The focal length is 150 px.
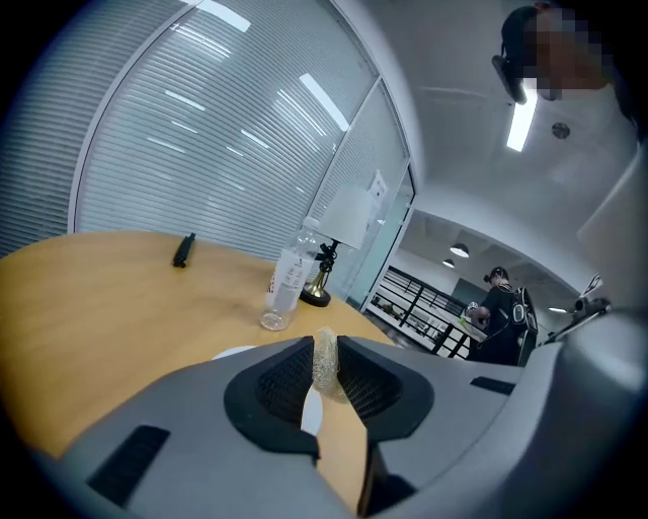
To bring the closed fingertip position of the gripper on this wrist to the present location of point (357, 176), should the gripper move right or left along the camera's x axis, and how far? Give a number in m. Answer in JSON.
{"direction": "right", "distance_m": 0.270}

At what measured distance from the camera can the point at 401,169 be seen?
1669mm

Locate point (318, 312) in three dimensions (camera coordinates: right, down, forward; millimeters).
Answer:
(-16, 151, 438)

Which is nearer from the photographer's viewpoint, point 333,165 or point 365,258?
point 333,165

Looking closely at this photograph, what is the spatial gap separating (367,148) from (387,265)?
6.553 ft

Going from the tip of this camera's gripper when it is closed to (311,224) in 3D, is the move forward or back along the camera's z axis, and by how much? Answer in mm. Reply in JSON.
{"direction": "forward", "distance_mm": 151}

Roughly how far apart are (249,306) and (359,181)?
4.111 feet

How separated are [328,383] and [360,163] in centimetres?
136.7

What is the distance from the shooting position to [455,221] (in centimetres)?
202.3

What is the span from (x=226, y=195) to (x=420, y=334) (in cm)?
325.2

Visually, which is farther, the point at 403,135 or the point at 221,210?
the point at 403,135

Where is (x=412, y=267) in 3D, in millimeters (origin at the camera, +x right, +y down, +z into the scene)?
(2461, 157, 3894)

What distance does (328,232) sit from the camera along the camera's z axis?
0.417 metres

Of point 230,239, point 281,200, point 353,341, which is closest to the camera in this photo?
point 353,341

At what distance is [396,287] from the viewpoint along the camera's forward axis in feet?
9.980

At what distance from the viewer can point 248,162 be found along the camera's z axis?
0.578 m

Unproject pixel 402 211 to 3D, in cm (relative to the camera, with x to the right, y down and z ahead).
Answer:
(137.7, -87.7, 243.8)

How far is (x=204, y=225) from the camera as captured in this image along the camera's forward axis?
0.550m

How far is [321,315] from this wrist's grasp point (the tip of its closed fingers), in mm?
335

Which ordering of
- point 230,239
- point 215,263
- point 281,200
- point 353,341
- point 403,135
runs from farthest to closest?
point 403,135 > point 281,200 > point 230,239 > point 215,263 > point 353,341

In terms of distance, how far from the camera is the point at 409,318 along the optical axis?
8.503ft

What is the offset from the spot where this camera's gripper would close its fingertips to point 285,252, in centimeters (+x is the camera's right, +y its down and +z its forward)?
(-7.5, -6.8, 14.9)

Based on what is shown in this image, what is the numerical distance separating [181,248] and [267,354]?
462 mm

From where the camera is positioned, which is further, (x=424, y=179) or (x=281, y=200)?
(x=424, y=179)

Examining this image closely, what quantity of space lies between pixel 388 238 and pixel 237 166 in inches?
94.10

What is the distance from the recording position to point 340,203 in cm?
42.3

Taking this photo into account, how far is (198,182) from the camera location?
1.544 ft
